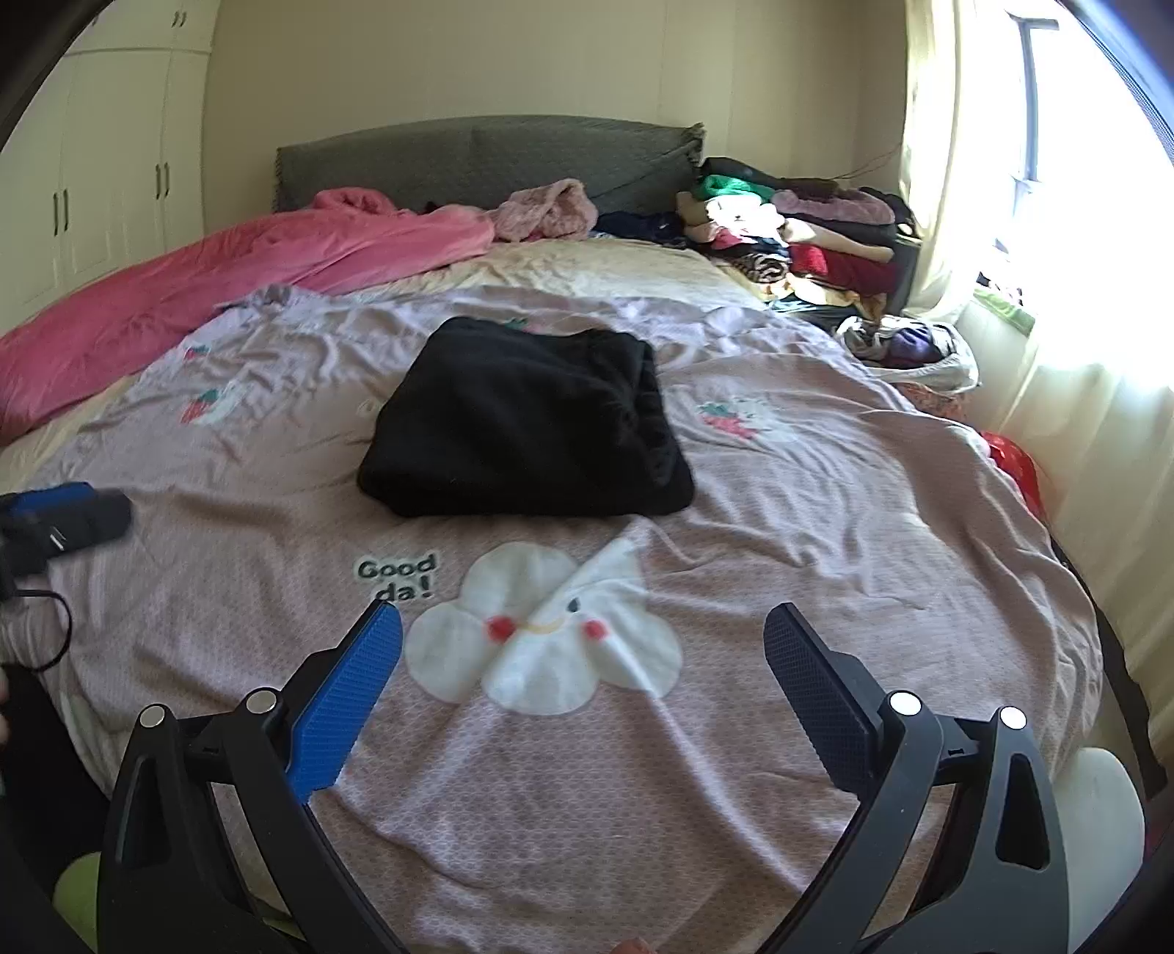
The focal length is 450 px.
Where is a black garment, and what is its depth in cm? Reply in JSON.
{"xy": [499, 419], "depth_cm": 26.2}
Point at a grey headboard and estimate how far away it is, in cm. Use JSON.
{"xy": [475, 160], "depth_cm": 165.6}
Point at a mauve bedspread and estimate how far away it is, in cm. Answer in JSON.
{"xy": [580, 763], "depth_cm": 16.0}
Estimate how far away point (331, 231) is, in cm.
85.5
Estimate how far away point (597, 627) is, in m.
0.210
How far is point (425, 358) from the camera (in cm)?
32.0
